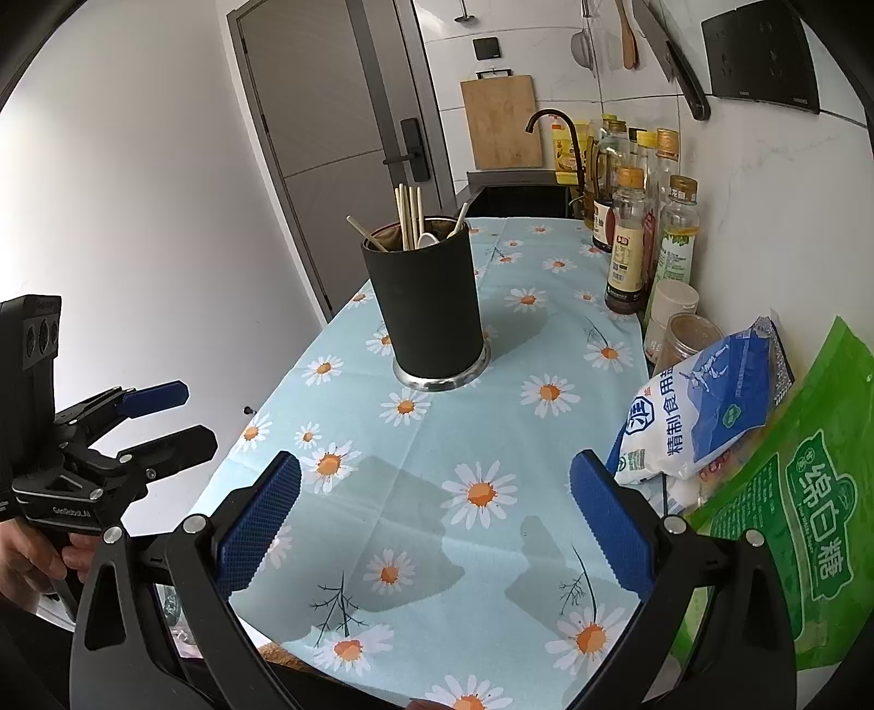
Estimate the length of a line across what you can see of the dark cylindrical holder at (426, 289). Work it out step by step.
True span ≈ 9.7 cm
Edge pixels: (382, 314), (476, 296)
Span in pixels = √((476 − 382)² + (314 − 296)²) = 96 px
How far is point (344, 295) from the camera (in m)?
1.832
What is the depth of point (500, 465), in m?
0.287
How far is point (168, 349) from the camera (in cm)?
108.4
